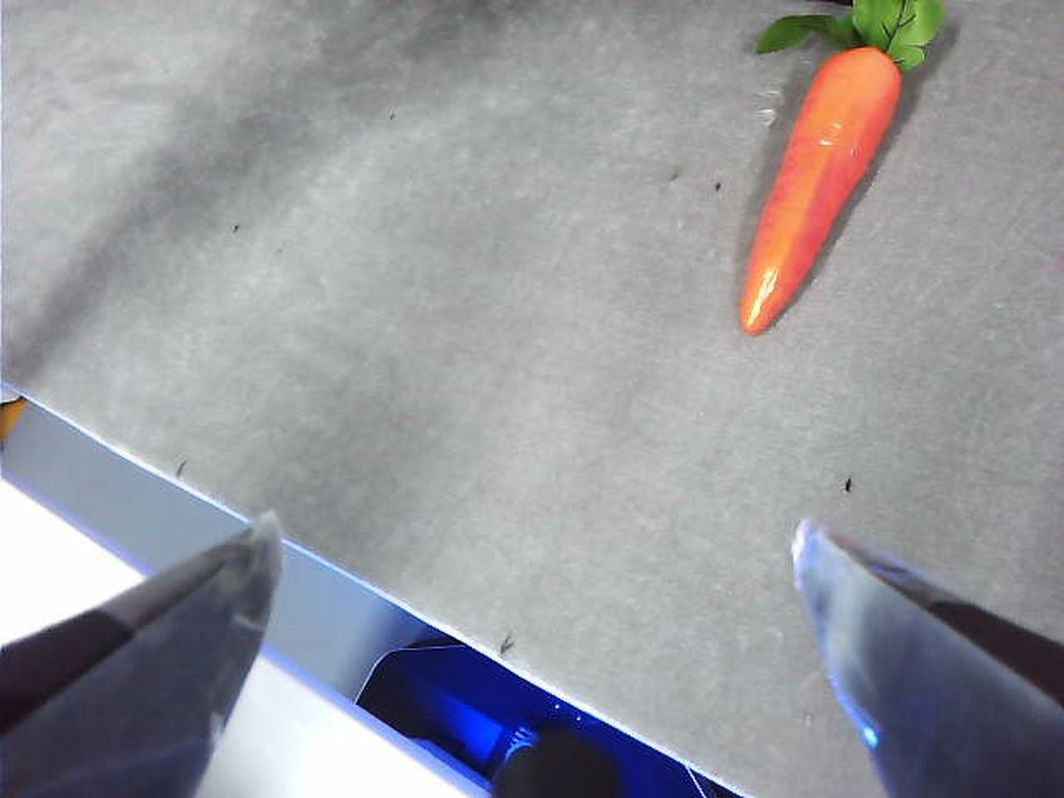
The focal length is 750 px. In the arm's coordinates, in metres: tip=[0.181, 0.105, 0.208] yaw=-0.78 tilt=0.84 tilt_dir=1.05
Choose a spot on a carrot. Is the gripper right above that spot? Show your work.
Carrot: at (848, 108)
Going straight down, the gripper lands at: (670, 660)
Error right in the image ≈ 0.097 m
Error up in the image ≈ 0.228 m
Image right, in the arm's axes = (cos(yaw), sin(yaw)) = (cos(-0.78), sin(-0.78)) = (0.711, -0.703)
Image up, in the arm's axes = (-sin(yaw), cos(yaw)) = (0.703, 0.711)
Move = error right * image right + error up * image up = 0.097 * (0.711, -0.703) + 0.228 * (0.703, 0.711) = (0.229, 0.094) m
New position = tip + move = (0.181, 0.105) + (0.229, 0.094) = (0.410, 0.199) m
Length of the move = sqrt(0.229^2 + 0.094^2) = 0.248 m
Lined up (within 0.02 m)? 0.248 >= 0.02, so no
